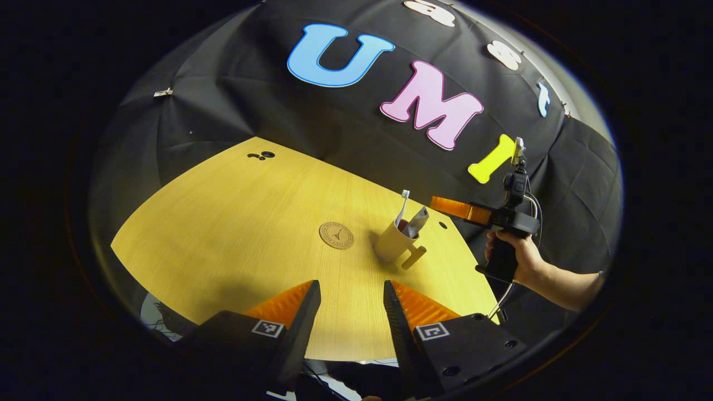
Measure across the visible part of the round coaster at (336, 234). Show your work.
Physical size ≈ 9.2 cm
Opposite edges: (319, 227), (352, 243)
Apparent size = √((352 - 319)² + (243 - 227)²) = 37 px
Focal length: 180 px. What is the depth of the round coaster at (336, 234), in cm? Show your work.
Depth = focal length · physical size / apparent size = 180 · 9.2 / 37 = 44.8 cm
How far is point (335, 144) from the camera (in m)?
0.663
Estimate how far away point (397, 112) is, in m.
0.553
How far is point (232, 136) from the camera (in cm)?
55.2
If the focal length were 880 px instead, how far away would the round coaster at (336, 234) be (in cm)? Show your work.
Depth = focal length · physical size / apparent size = 880 · 9.2 / 37 = 218.8 cm
